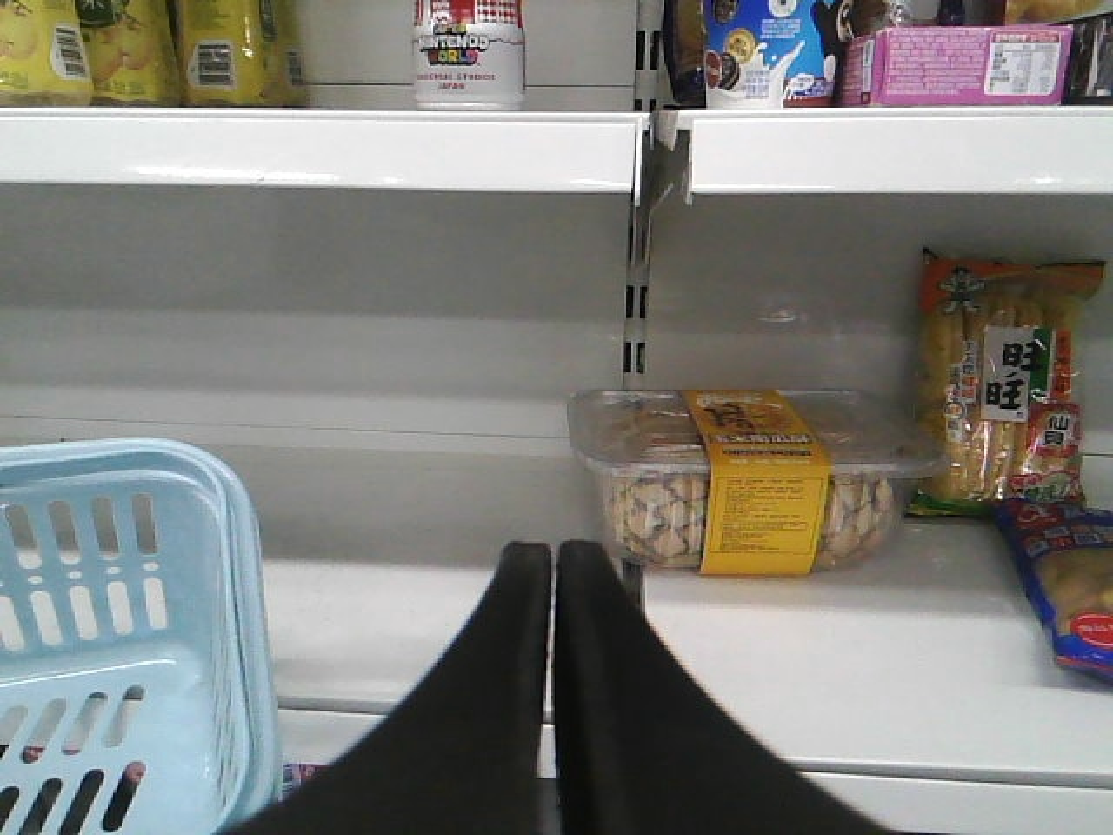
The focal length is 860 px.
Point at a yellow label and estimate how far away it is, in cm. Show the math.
Pixel: (771, 468)
Edge pixels: (710, 486), (830, 474)
Size in the image = √((830 − 710)² + (486 − 474)²) = 121 px
Actual size ≈ 7.3 cm
Depth = focal length × actual size / size in the image = 860 × 7.3 / 121 = 51.9 cm
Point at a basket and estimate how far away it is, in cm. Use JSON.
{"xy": [141, 717], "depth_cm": 38.9}
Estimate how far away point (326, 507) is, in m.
0.681
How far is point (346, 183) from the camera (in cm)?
35.6
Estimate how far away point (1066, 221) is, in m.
0.664
